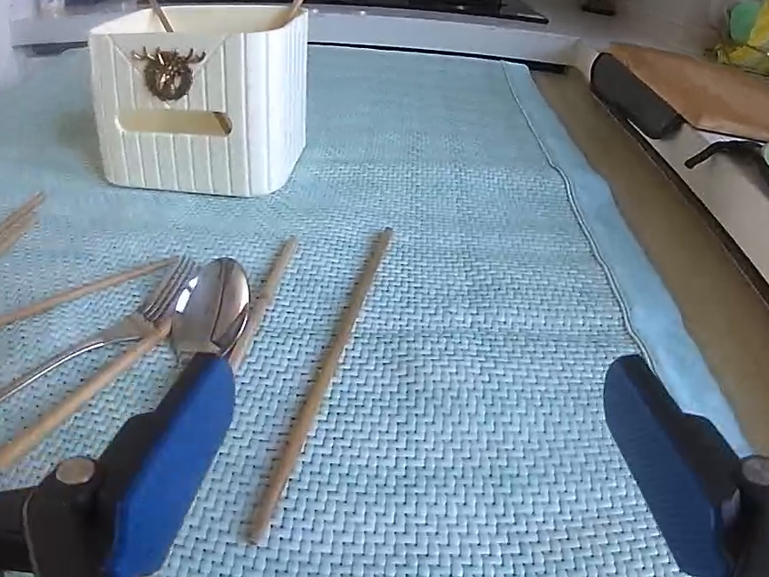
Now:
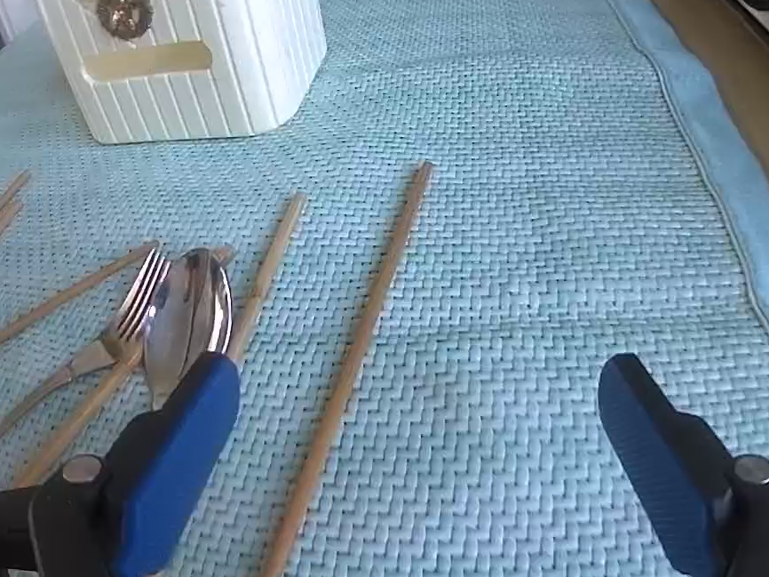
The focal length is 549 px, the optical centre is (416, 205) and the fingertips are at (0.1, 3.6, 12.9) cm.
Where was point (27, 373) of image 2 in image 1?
[58, 338]
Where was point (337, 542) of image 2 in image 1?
[330, 458]
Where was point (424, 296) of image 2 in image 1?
[388, 311]
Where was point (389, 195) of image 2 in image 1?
[360, 247]
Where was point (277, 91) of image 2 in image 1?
[274, 165]
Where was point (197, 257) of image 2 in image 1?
[225, 261]
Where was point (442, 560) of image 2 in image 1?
[409, 469]
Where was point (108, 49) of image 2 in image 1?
[145, 105]
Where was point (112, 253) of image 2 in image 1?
[134, 263]
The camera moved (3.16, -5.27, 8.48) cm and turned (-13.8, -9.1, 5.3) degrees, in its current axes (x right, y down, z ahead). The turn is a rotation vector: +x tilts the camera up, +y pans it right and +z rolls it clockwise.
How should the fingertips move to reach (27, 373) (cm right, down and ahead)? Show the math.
Match in image 1: (58, 338)
Lens distortion: too large to triangulate
Depth: about 19.6 cm
Right of the camera: about -17.9 cm
Down from the camera: about 7.7 cm
From the fingertips = (right, down, depth) - fingertips = (-17.9, 7.7, 19.6) - (0.1, 3.6, 12.9) = (-18.0, 4.1, 6.7) cm
Between the fingers? no
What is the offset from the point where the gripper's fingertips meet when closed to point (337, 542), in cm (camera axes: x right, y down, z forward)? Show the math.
Match in image 1: (330, 458)
Lens distortion: too large to triangulate
Depth: about 14.7 cm
Right of the camera: about -2.5 cm
Down from the camera: about 10.5 cm
From the fingertips = (right, down, depth) - fingertips = (-2.5, 10.5, 14.7) - (0.1, 3.6, 12.9) = (-2.6, 6.9, 1.8) cm
Between the fingers? no
